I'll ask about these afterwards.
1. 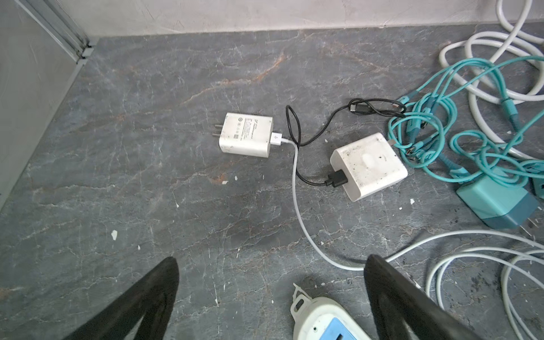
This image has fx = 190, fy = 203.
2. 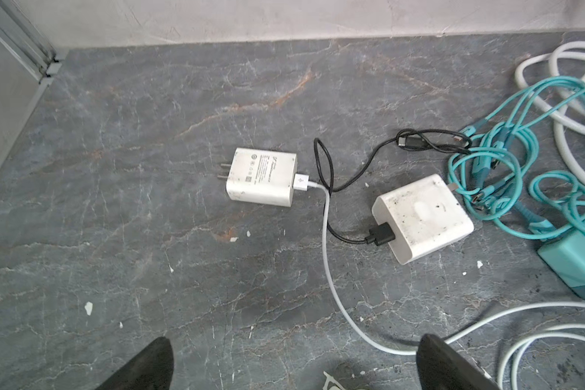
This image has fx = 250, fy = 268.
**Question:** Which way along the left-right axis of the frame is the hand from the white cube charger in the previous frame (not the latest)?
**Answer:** Left

